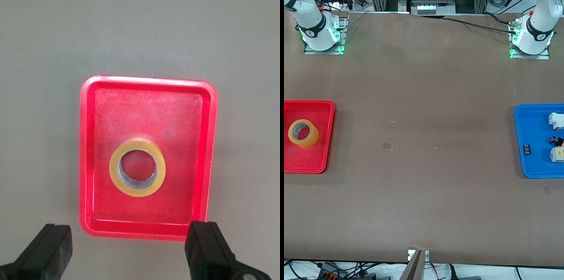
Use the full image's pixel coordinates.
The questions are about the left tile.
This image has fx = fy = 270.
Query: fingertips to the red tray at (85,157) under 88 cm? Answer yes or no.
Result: Yes
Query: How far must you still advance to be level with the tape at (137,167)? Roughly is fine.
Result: ~0.40 m
